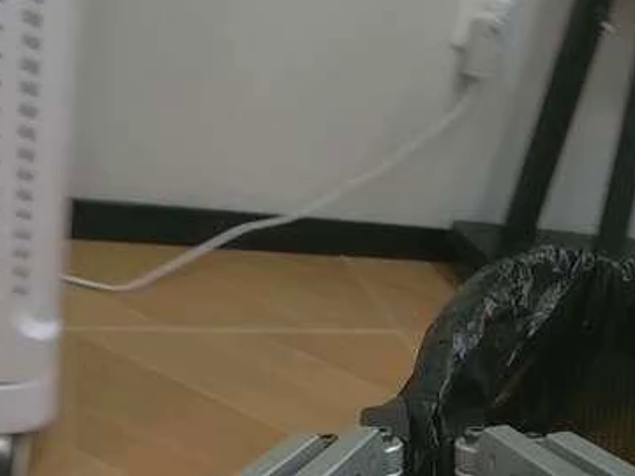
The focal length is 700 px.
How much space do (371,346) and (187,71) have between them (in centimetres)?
43.6

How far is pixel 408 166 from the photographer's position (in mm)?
1103

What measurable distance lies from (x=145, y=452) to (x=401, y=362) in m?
0.344

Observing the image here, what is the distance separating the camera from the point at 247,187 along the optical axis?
103.9cm

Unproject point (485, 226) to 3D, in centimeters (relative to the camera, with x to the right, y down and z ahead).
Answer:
(27.8, -1.8, 112.7)

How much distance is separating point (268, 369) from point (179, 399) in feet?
0.384

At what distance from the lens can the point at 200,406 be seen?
701 millimetres

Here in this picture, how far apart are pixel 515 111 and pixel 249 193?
1.486ft

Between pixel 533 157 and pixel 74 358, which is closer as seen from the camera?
pixel 74 358

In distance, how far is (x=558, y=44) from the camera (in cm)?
109.4

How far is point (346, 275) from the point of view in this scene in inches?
41.85

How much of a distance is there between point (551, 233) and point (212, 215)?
1.900 feet

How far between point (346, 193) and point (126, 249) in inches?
13.24

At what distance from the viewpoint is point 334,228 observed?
1103mm

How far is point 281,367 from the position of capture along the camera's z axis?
0.794 meters

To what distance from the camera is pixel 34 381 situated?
525 millimetres

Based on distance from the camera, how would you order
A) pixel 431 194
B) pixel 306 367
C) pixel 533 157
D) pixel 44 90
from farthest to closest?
pixel 431 194, pixel 533 157, pixel 306 367, pixel 44 90

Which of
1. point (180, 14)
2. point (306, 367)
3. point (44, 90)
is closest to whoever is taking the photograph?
point (44, 90)

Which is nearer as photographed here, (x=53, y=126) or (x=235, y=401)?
(x=53, y=126)

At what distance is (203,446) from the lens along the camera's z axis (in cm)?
64.6

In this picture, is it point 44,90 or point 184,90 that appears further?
point 184,90

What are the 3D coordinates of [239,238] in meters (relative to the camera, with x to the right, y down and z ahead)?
(-0.115, 0.002, 1.058)

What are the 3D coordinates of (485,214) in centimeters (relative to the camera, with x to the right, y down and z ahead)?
(29.2, -4.1, 118.2)
